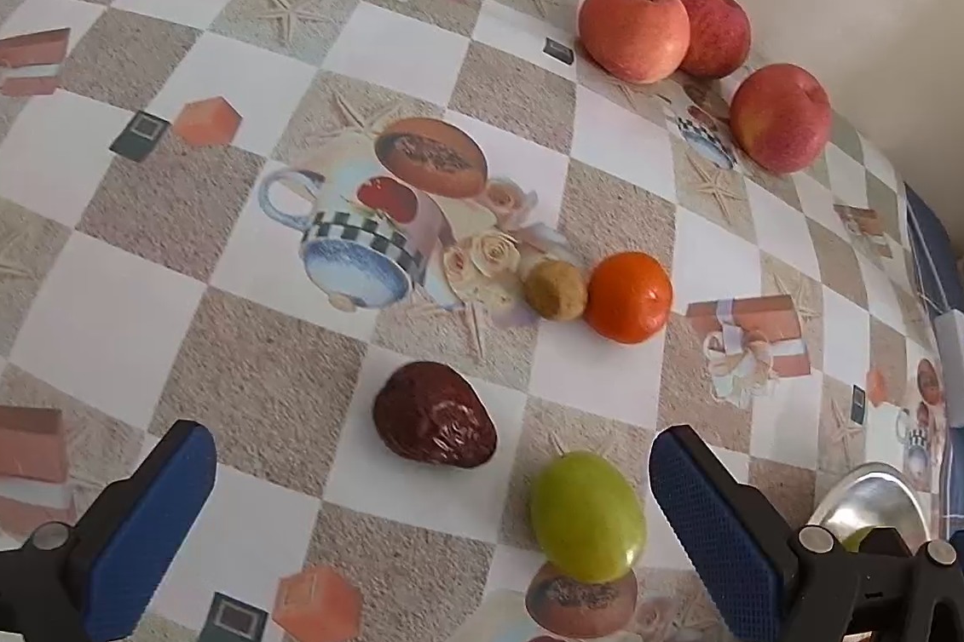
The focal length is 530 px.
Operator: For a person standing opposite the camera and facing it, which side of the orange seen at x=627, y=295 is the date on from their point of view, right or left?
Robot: right
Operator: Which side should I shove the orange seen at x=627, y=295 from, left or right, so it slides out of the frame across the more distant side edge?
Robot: right
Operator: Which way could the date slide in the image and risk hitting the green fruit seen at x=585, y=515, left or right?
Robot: right
